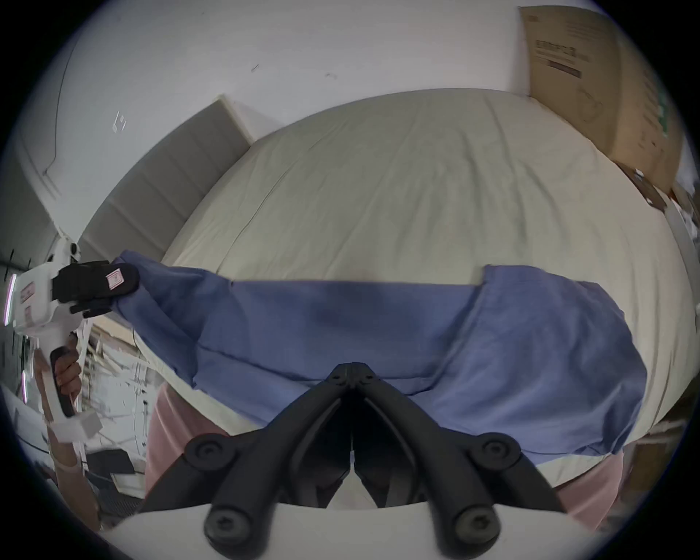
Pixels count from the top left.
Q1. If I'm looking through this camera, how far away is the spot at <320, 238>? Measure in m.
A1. 0.284 m.

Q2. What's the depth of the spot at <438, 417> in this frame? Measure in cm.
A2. 13.1 cm.

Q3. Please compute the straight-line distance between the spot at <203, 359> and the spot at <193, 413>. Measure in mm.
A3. 107 mm.

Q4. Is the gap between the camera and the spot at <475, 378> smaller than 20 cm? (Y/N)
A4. Y.

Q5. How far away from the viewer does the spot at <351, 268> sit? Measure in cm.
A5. 24.0 cm.

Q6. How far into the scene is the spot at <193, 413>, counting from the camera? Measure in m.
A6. 0.218 m.

